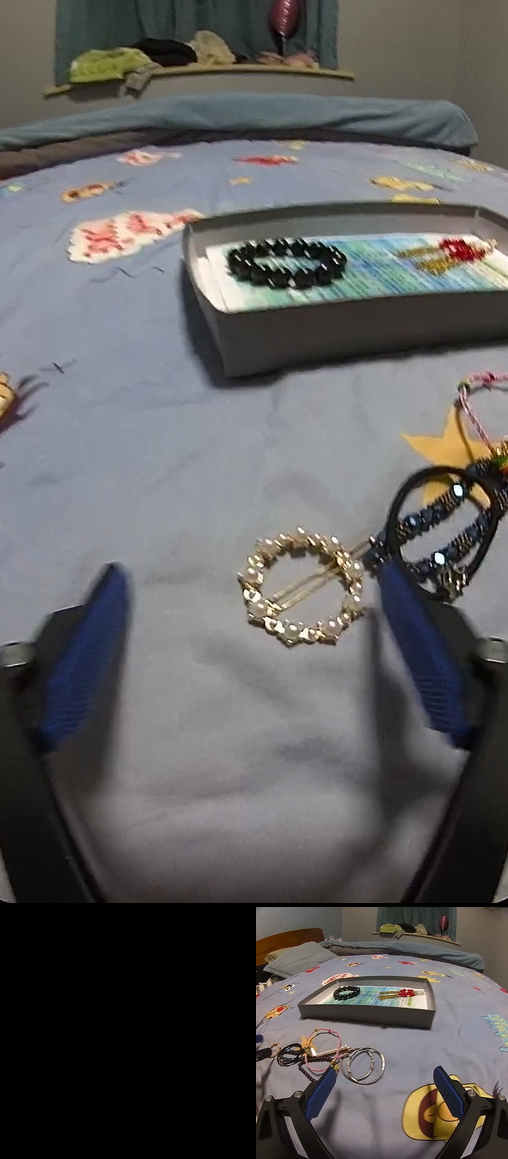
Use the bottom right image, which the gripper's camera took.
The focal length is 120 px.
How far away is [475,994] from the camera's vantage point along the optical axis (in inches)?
13.09

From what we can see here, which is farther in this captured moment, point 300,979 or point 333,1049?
point 300,979

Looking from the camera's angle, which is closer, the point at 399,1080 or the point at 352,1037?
the point at 399,1080

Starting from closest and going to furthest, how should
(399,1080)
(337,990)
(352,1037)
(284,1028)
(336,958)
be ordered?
1. (399,1080)
2. (352,1037)
3. (284,1028)
4. (337,990)
5. (336,958)

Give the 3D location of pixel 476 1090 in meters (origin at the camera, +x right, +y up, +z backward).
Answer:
(0.115, -0.070, -0.103)

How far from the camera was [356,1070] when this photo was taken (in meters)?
0.146

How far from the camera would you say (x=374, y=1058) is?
155 millimetres

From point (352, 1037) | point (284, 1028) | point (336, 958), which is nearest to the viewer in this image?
point (352, 1037)

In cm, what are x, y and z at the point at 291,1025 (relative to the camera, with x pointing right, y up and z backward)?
(-21.0, 1.8, -22.6)

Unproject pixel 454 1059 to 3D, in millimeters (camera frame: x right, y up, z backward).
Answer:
(98, -35, -140)

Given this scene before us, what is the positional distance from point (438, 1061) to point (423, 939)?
2.372 meters

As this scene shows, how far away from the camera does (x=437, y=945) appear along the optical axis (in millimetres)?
1621

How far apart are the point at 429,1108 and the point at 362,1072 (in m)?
0.090

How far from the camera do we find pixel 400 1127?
95mm

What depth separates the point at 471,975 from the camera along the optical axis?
599 mm

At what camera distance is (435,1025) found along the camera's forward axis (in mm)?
197

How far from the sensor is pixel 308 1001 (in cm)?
27.1

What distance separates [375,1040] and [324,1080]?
10.2cm

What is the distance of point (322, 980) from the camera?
0.466 m

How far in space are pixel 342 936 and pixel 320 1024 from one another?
258.7 cm

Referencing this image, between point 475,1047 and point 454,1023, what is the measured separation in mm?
66

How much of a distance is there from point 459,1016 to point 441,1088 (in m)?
0.194

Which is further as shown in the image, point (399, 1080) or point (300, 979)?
point (300, 979)
